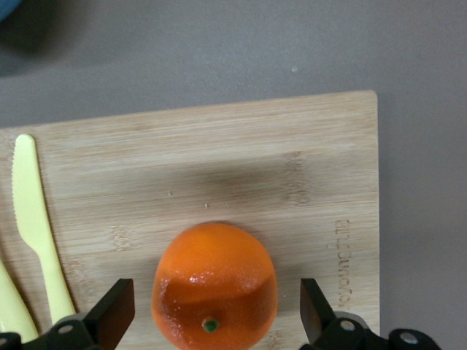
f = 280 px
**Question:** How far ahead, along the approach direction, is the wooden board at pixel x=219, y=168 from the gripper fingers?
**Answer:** 27 mm

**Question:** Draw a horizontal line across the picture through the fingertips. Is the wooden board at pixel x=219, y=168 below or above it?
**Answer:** above

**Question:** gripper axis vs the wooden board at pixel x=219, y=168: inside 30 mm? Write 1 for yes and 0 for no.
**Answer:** 0

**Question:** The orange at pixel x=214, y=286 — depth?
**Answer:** 147 mm

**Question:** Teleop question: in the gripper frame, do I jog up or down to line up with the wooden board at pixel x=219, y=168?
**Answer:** up

